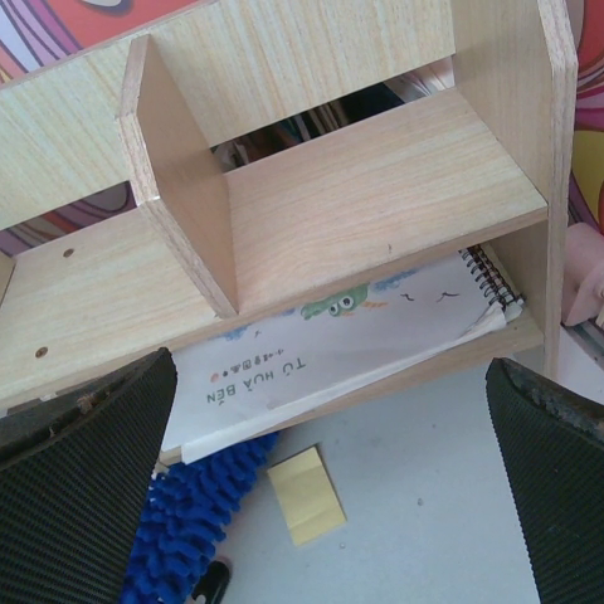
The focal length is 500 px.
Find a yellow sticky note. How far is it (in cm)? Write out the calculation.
Pixel: (305, 491)
Opposite edges: (289, 458), (321, 533)
Size in the image = sqrt((321 - 289)^2 + (533 - 458)^2) = 82 px
Real size ≈ 7.7 cm
Depth = focal length * real size / size in the image = 500 * 7.7 / 82 = 47.0 cm
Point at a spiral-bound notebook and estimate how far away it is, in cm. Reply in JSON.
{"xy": [246, 380], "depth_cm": 39.5}
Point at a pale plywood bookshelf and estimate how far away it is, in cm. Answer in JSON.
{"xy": [428, 179], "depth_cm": 30.4}
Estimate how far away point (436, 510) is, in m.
0.428
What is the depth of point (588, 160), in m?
0.439
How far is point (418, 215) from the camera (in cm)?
28.8
